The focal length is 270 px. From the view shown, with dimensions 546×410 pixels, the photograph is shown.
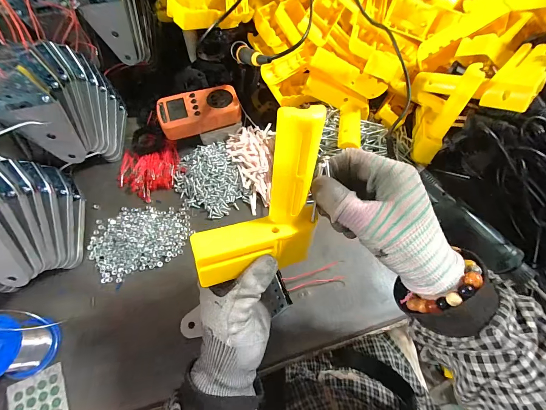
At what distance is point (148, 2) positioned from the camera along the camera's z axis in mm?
505

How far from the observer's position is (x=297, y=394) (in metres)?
0.41

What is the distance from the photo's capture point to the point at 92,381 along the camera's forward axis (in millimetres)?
322

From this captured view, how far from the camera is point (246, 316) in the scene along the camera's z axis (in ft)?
0.73

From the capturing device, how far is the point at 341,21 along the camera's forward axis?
47.4 cm

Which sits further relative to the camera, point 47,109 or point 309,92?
point 309,92

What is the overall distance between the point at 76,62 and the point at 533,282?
2.247 ft

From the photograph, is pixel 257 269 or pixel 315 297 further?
pixel 315 297

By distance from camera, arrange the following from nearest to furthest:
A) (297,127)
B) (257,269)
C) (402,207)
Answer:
(297,127), (402,207), (257,269)

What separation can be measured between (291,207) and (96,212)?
35.0 cm

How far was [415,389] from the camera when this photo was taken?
44.4 centimetres

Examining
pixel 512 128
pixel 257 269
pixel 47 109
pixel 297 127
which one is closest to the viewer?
pixel 297 127

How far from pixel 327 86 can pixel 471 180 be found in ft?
0.93

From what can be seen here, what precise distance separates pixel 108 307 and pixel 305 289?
0.27 m

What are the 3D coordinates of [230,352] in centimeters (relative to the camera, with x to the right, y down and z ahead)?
(-3.5, 12.2, 22.3)

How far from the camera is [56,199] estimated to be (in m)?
0.35

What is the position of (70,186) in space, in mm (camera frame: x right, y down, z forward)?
(-291, -27, 386)

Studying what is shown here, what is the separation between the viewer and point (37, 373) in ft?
1.07

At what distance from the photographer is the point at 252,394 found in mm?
254

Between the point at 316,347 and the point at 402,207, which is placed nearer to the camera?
the point at 402,207

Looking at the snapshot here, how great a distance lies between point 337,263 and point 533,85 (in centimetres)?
31.8

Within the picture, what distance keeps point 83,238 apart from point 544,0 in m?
0.70

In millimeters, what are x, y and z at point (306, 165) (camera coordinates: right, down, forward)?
(24, -28, 191)
